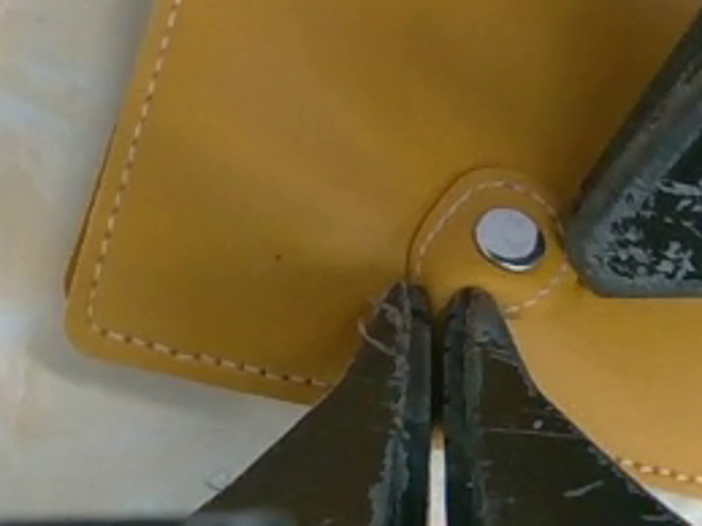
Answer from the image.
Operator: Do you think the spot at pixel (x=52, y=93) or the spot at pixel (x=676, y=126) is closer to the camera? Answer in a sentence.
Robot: When the spot at pixel (x=52, y=93) and the spot at pixel (x=676, y=126) are compared by distance to the camera, the closer is the spot at pixel (x=676, y=126).
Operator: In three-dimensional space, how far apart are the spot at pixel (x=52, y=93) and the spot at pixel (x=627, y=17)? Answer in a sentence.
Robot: The straight-line distance between the spot at pixel (x=52, y=93) and the spot at pixel (x=627, y=17) is 8.1 centimeters.
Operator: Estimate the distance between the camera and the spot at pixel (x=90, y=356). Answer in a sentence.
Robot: In camera coordinates, the spot at pixel (x=90, y=356) has a depth of 15.1 centimeters.
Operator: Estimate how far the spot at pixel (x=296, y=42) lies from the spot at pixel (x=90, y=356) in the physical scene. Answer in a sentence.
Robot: The straight-line distance between the spot at pixel (x=90, y=356) and the spot at pixel (x=296, y=42) is 4.8 centimeters.
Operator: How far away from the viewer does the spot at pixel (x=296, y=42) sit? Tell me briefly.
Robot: The spot at pixel (x=296, y=42) sits 15.3 centimeters from the camera.
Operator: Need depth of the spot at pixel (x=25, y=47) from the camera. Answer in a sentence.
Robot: The camera is separated from the spot at pixel (x=25, y=47) by 16.5 centimeters.
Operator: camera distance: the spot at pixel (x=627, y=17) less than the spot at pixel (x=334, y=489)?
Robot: no
